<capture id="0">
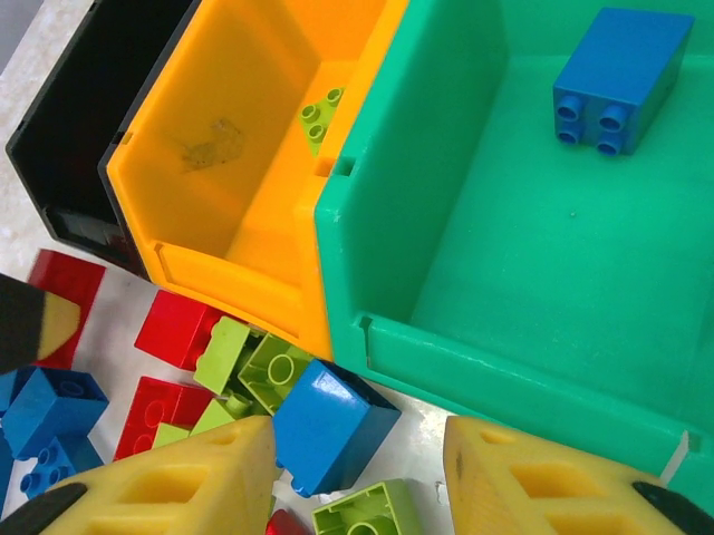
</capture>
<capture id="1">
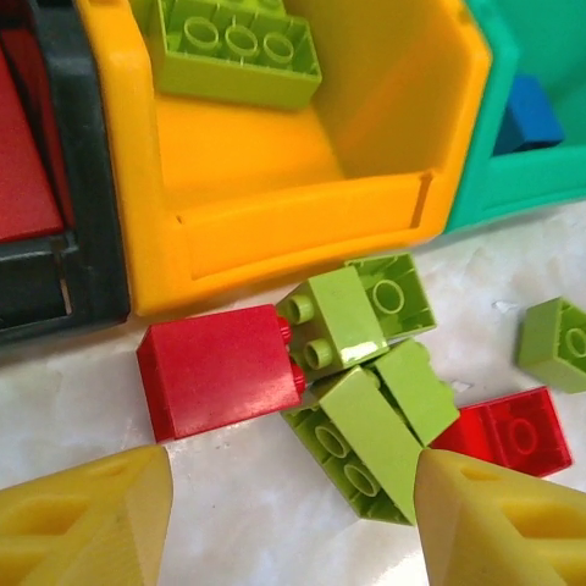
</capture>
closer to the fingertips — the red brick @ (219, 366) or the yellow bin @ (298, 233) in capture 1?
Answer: red brick
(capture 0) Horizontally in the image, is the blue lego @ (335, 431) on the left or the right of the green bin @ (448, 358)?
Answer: left
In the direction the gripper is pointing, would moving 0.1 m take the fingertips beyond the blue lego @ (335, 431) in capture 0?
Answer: yep
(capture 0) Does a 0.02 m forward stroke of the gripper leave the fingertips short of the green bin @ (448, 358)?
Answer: yep
